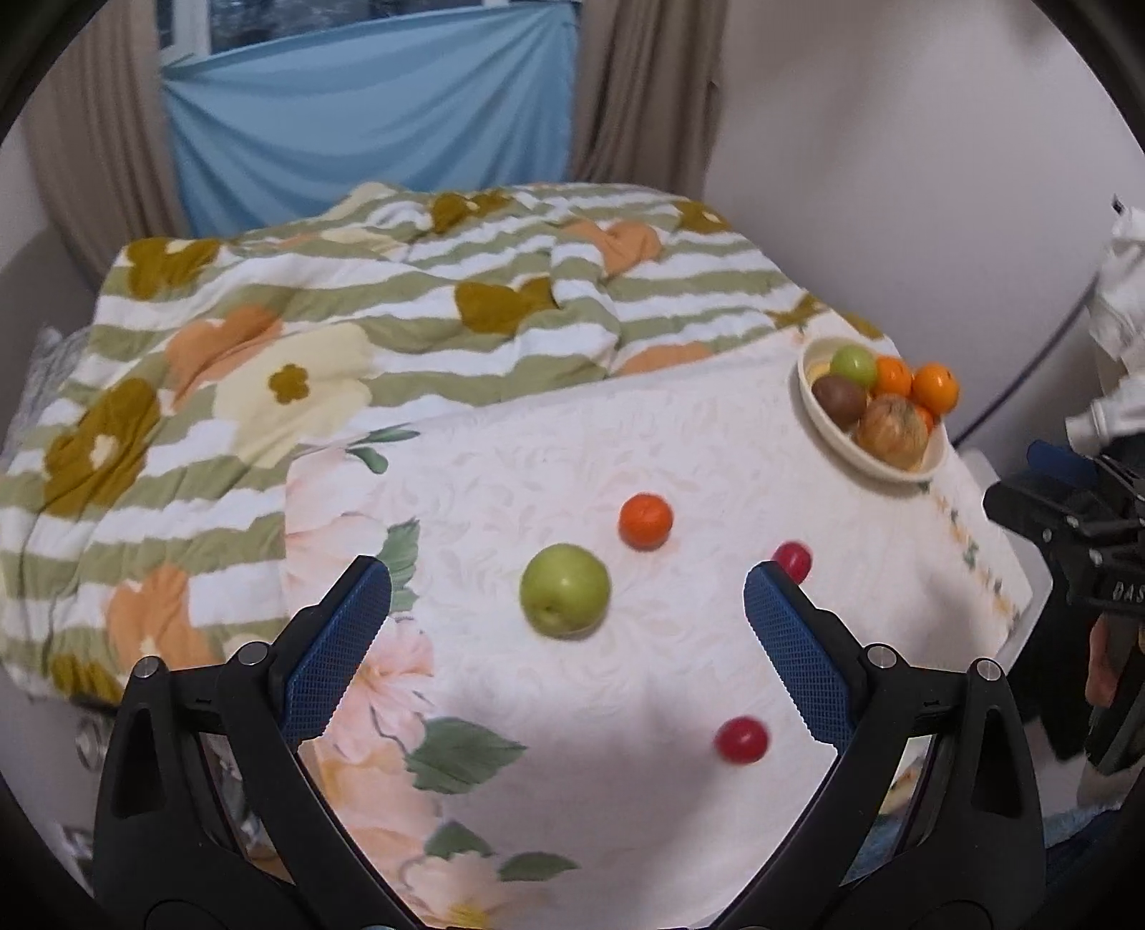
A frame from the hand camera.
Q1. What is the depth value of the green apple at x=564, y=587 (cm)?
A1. ~22.9 cm

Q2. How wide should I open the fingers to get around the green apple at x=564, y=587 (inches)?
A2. ~2.1 in

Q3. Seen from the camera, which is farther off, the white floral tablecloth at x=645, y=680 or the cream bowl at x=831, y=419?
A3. The cream bowl

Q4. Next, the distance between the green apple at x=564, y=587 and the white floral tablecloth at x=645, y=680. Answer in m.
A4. ~0.084 m

